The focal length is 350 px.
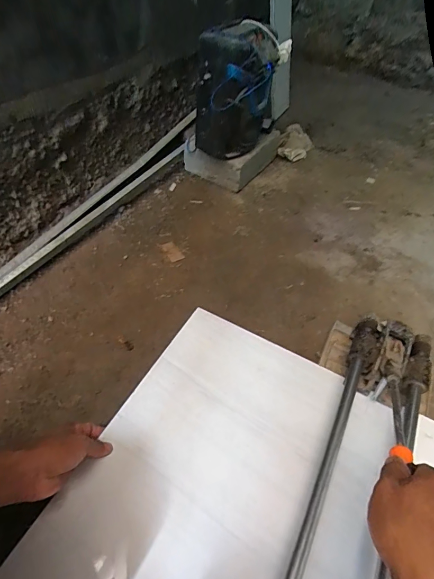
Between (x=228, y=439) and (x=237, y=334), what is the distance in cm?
19.7

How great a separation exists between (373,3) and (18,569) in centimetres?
233.1

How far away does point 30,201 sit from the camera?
796mm

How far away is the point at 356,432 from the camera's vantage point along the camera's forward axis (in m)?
0.59

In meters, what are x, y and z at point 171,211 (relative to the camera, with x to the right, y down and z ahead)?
(-0.134, -0.227, 1.030)

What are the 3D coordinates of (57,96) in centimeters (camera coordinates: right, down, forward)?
(-34.4, -41.9, 76.3)

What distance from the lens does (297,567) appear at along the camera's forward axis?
40.9 cm

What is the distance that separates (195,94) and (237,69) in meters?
0.45

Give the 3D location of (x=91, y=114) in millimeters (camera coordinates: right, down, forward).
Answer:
(-299, -419, 842)

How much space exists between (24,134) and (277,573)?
859 millimetres

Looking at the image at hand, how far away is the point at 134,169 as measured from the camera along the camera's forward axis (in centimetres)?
105.3

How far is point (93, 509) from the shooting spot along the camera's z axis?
0.48 m

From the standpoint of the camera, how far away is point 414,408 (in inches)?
22.09

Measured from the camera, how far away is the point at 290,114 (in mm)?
2177

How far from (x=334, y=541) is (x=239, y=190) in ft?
2.97

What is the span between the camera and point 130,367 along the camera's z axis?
2.188 feet

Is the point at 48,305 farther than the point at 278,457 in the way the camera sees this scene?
Yes

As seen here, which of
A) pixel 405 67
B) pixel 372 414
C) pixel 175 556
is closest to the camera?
pixel 175 556

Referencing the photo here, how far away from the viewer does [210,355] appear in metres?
0.65

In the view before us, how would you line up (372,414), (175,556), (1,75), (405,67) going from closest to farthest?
(175,556) → (372,414) → (1,75) → (405,67)

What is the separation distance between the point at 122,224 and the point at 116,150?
214 millimetres

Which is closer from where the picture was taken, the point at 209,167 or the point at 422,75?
the point at 209,167

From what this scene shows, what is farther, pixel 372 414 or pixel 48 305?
pixel 48 305
